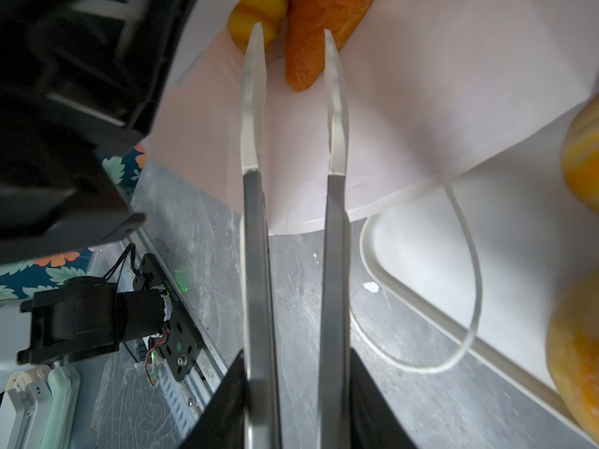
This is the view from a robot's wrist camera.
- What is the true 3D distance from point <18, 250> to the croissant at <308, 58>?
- 207mm
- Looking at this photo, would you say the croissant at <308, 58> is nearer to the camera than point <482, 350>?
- No
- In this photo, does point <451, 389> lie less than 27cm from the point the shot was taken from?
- Yes
